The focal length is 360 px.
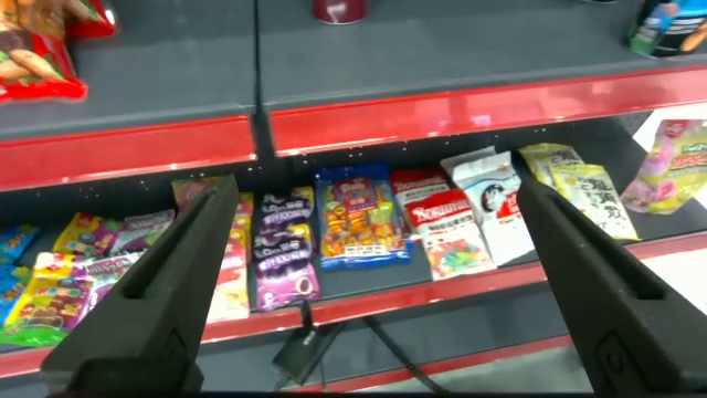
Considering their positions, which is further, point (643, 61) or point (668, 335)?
point (643, 61)

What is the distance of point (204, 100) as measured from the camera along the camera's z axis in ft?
1.051

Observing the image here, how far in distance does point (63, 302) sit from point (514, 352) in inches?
41.35

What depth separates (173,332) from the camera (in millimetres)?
79

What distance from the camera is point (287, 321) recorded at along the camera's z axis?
63.8 centimetres

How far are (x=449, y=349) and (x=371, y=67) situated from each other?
84.0 cm

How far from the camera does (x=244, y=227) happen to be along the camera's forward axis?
2.284ft

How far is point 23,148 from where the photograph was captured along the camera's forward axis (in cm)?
29.7

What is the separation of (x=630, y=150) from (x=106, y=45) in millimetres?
1044

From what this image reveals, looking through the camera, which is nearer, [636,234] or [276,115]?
[276,115]

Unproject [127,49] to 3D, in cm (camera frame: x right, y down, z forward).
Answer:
(-24.4, -17.2, 38.6)

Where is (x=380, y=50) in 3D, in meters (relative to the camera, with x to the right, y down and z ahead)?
(0.028, -0.165, 0.375)

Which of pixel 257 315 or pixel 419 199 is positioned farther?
pixel 419 199

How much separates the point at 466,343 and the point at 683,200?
1.916 feet

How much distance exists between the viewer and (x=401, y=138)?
34.0 cm

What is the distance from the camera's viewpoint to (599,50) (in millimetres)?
369

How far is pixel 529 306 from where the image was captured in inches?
40.34

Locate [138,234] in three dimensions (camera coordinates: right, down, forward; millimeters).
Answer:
(-425, 53, 710)

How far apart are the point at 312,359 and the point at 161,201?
1.714 ft

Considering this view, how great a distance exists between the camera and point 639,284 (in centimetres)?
8.1

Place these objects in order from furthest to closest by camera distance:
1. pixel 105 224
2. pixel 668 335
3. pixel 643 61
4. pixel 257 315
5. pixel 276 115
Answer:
pixel 105 224 → pixel 257 315 → pixel 643 61 → pixel 276 115 → pixel 668 335

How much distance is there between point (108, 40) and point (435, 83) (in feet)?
1.196

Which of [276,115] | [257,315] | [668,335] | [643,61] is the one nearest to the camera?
[668,335]
